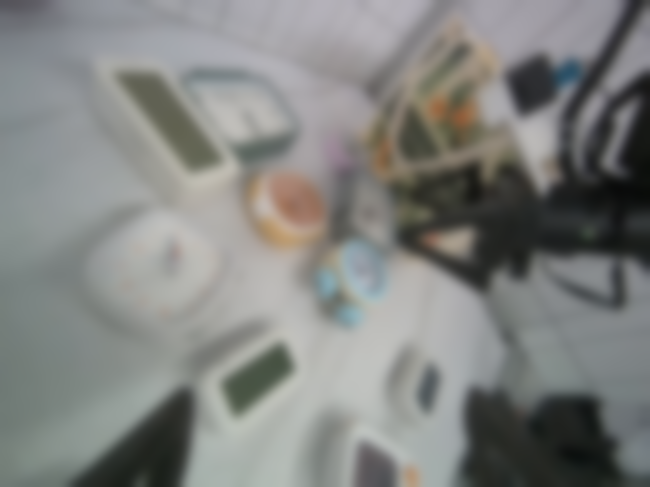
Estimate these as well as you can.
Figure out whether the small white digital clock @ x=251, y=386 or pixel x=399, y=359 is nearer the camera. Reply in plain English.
Closer: the small white digital clock @ x=251, y=386

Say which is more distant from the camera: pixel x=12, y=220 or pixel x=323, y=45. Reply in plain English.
Pixel x=323, y=45 is further.

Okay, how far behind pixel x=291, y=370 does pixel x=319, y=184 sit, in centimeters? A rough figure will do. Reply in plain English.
Depth difference is 19 cm.

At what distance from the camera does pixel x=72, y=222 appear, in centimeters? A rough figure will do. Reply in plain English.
About 22 cm.

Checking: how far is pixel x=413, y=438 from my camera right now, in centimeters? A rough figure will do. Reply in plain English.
34 cm, roughly.

